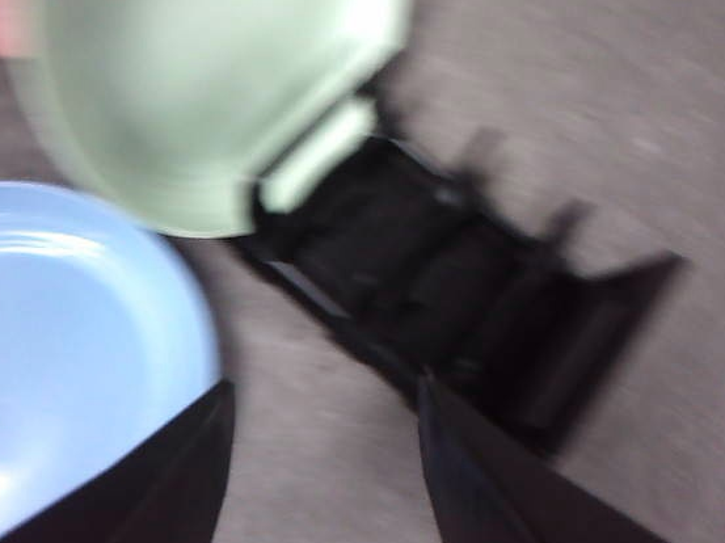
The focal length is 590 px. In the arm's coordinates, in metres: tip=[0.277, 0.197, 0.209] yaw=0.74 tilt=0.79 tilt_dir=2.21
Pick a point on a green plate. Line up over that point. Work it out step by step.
Green plate: at (190, 60)
Spot straight below the gripper: (284, 467)
Error right in the image ~ -0.054 m
Error up in the image ~ 0.169 m
Image right, in the arm's axes = (cos(yaw), sin(yaw)) = (cos(0.74), sin(0.74)) = (0.738, 0.674)
Image up, in the arm's axes = (-sin(yaw), cos(yaw)) = (-0.674, 0.738)
Move = error right * image right + error up * image up = -0.054 * (0.738, 0.674) + 0.169 * (-0.674, 0.738) = (-0.154, 0.088) m
Target = tip + move = (0.277, 0.197) + (-0.154, 0.088) = (0.123, 0.285) m
Distance to move = sqrt((-0.154)**2 + 0.088**2) = 0.177 m
Lined up before moving (within 0.02 m)? 0.177 >= 0.02, so no
